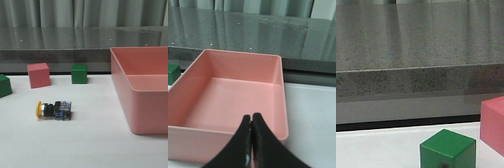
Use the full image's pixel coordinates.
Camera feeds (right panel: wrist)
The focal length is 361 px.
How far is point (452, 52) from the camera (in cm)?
57.2
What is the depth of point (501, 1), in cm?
99.2
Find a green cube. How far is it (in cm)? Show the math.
Location: (448, 152)
Endpoints: (420, 146), (475, 159)
Span in pixels = √((475 − 420)² + (159 − 146)²) = 57 px
True span ≈ 6.7 cm
Distance from the camera = focal length × true span / span in pixels = 361 × 6.7 / 57 = 42.4 cm
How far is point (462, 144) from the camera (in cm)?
40.9
